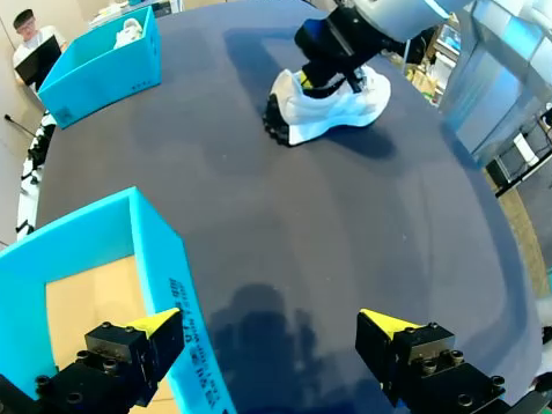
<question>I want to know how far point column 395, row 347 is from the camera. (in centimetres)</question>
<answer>The depth is 7.0 centimetres.</answer>
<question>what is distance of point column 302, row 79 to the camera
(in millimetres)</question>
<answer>It's about 365 millimetres away.</answer>
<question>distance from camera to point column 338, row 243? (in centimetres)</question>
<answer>Point column 338, row 243 sits about 33.6 centimetres away.</answer>
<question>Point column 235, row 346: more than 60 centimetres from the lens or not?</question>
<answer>no</answer>
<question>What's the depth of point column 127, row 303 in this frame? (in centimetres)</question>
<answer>Somewhere near 27.6 centimetres.</answer>
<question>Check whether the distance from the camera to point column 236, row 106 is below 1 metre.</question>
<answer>yes</answer>
